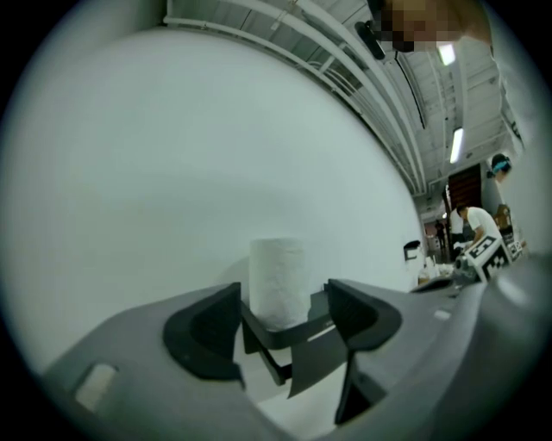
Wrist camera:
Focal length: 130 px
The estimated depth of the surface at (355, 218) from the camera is 17.5 inches.
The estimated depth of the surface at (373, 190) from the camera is 24.7 inches.
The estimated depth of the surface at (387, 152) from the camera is 59.4 inches.
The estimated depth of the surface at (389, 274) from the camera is 21.4 inches.
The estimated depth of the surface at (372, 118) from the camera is 40.9 inches.
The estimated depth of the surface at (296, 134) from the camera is 15.0 inches.
